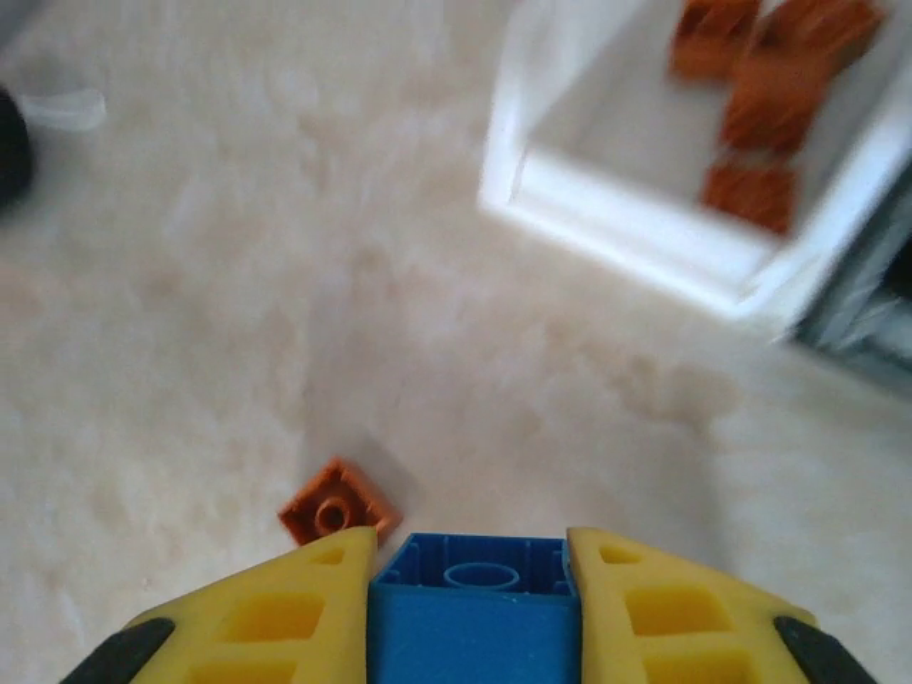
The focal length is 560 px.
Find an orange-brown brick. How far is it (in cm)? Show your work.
Position in the image: (755, 193)
Opposite edges: (708, 170), (793, 204)
Span in pixels = sqrt((793 - 708)^2 + (204 - 170)^2) = 92 px
Real span: about 3.2 cm
Distance = focal length * real span / span in pixels = 560 * 3.2 / 92 = 19.5 cm
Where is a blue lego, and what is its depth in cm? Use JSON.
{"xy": [463, 606], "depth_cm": 7.4}
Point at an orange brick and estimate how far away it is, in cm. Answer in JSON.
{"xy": [339, 499], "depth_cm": 20.8}
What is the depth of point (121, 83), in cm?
35.8
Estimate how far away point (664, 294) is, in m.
0.223
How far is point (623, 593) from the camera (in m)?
0.070
